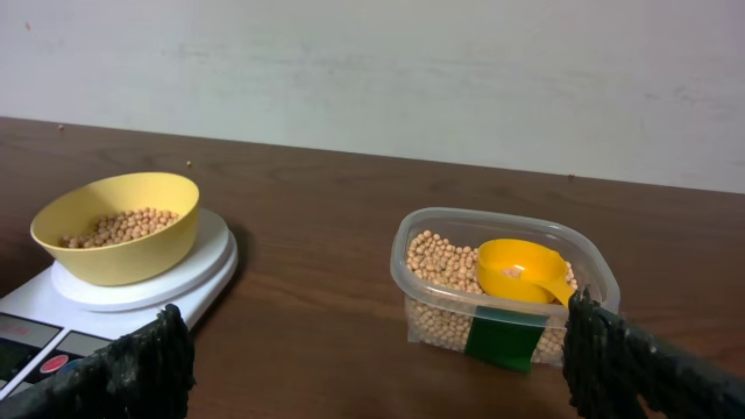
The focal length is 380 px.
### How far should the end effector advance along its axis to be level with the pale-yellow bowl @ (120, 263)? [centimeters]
15.5 centimeters

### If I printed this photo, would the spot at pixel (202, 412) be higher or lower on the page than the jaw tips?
lower

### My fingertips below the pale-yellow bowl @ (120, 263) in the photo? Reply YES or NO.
YES

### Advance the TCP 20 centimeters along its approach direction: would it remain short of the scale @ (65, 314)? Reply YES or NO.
NO

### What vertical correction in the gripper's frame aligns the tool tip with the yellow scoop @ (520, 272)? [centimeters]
9.8 centimeters down

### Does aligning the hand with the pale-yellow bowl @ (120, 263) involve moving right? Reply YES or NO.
NO

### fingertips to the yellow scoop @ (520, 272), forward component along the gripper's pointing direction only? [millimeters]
176 millimeters

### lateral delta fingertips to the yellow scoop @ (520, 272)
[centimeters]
11.8 centimeters right

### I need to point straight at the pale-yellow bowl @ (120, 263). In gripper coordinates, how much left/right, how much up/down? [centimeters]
18.0 centimeters left and 7.7 centimeters down

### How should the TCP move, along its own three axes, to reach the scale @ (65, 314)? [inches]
9.3 inches left, 4.9 inches down and 6.1 inches forward

